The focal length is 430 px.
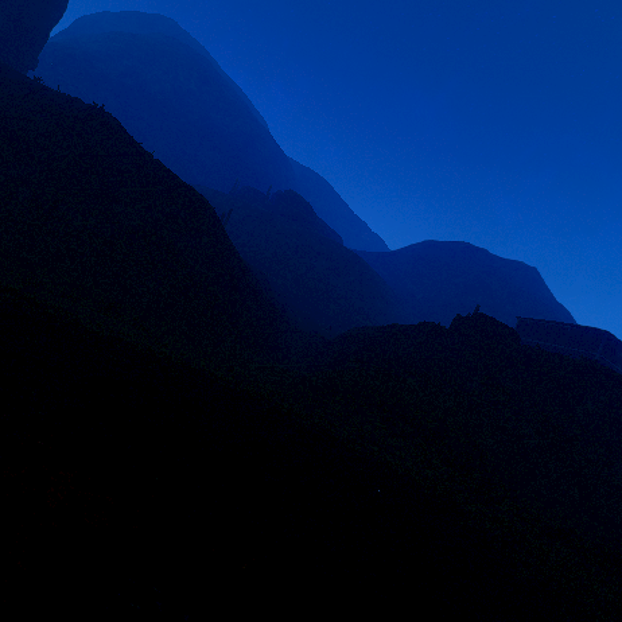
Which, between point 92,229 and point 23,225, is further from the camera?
point 92,229

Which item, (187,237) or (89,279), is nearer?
(89,279)

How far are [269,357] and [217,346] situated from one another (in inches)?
185

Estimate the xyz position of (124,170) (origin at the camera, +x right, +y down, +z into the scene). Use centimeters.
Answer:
(-1305, -983, 2853)

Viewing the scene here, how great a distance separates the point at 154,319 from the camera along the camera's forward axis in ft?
71.2

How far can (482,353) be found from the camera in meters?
28.0

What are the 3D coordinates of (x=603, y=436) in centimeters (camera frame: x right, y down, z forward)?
(1421, 614, 2314)

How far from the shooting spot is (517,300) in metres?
80.5

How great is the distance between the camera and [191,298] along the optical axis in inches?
991

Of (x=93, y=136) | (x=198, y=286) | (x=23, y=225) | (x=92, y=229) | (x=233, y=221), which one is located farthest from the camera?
(x=233, y=221)

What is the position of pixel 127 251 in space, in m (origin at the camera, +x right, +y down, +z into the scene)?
(-10.67, -3.47, 23.83)

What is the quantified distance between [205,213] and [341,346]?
1428cm

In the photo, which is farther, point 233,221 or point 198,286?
point 233,221

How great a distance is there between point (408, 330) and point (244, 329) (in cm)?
1227

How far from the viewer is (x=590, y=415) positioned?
24.1 metres

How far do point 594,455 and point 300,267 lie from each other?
4290 centimetres

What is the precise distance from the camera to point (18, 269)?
16.7 metres

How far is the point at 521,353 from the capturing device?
28.2 meters

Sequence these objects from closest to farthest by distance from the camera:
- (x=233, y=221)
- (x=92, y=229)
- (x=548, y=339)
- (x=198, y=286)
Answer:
(x=92, y=229)
(x=198, y=286)
(x=548, y=339)
(x=233, y=221)

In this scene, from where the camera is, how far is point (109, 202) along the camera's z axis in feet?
80.4

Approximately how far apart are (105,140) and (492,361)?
30199 mm

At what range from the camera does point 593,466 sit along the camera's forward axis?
2158 cm

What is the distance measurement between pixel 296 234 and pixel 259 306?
33573 mm
